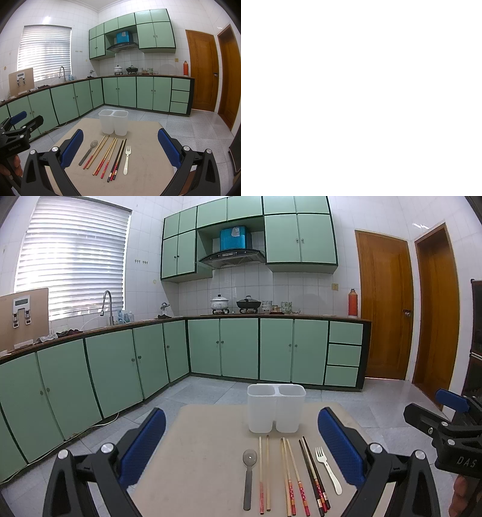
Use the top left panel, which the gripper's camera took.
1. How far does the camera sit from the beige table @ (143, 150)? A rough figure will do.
35 centimetres.
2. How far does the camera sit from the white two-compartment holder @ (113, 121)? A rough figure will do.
46 centimetres.
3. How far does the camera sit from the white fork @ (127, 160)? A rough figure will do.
31 centimetres.
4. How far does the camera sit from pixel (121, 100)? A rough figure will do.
220 centimetres.
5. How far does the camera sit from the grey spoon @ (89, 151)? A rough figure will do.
36 centimetres.
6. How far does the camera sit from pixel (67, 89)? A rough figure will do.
149 centimetres.
